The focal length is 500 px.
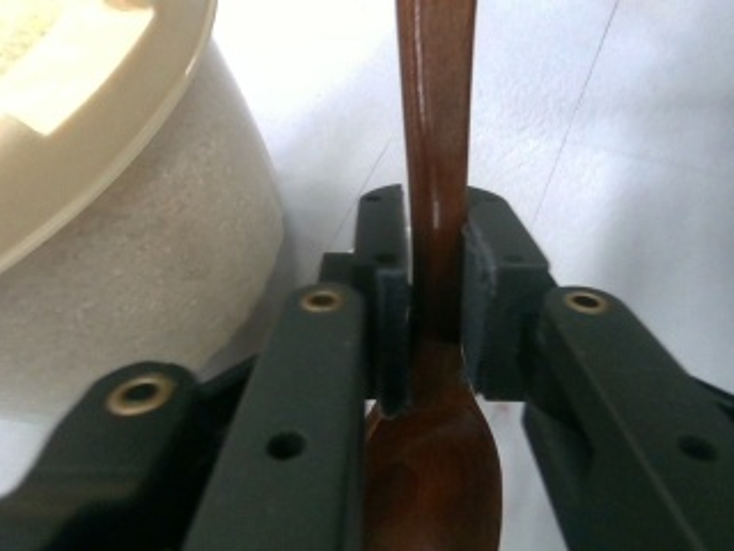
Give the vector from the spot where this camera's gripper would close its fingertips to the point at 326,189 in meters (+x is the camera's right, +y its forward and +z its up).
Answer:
(-0.032, 0.169, 0.043)

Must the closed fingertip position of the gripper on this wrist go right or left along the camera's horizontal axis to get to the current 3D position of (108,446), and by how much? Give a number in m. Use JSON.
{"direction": "left", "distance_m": 0.039}

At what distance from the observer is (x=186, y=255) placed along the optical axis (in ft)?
0.56

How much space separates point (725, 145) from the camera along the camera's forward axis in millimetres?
241

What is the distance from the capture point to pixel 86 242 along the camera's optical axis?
0.449ft

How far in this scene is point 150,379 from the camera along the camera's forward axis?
0.224 feet

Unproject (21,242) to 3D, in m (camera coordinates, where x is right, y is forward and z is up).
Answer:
(-0.076, 0.113, 0.007)

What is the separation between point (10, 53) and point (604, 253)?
0.741 ft

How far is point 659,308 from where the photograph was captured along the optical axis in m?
0.21

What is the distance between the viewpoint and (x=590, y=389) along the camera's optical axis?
61mm

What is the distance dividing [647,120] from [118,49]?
9.94 inches

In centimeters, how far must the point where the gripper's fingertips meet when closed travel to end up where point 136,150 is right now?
7.4

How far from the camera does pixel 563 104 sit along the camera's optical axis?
27.3 cm

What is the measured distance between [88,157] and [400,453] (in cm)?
9.5

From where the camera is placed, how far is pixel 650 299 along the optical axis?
0.691 feet

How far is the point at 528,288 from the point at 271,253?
0.536 feet

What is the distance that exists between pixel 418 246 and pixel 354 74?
0.837ft

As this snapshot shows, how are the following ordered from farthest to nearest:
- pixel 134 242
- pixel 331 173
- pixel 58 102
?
pixel 331 173
pixel 134 242
pixel 58 102

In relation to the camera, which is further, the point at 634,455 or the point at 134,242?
the point at 134,242

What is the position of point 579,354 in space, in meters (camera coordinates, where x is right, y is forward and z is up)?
(0.028, 0.065, -0.011)

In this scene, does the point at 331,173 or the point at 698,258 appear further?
the point at 331,173

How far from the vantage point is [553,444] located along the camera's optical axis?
0.07m

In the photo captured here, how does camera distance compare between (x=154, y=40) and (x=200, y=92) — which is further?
(x=200, y=92)

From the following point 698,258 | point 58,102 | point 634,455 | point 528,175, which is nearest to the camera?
point 634,455

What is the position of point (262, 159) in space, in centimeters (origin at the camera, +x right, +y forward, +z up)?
(-4.4, 21.5, 5.0)

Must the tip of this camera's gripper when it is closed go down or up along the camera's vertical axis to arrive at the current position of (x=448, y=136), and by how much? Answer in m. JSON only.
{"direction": "up", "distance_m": 0.020}

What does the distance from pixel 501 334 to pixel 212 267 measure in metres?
0.13
